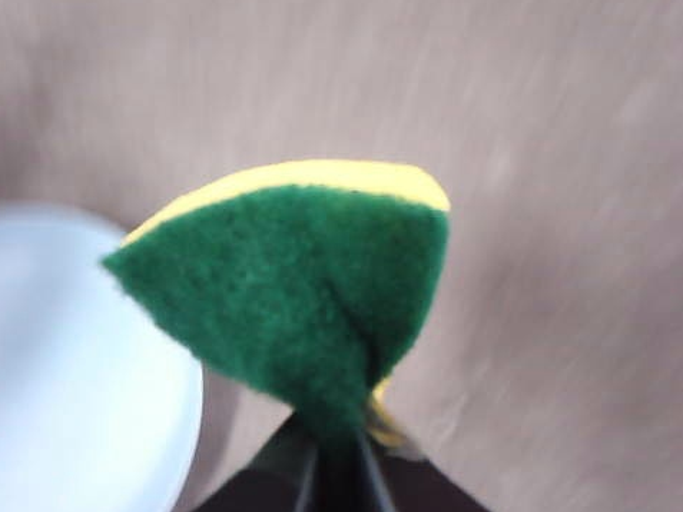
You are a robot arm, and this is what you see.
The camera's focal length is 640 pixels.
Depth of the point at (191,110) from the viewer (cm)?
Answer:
37
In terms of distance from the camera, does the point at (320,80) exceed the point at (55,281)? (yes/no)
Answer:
Yes.
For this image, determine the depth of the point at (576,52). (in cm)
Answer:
37
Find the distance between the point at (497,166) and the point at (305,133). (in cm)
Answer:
11
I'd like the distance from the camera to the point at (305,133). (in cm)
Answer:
36
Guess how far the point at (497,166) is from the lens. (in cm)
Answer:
35
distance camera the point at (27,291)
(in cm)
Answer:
33
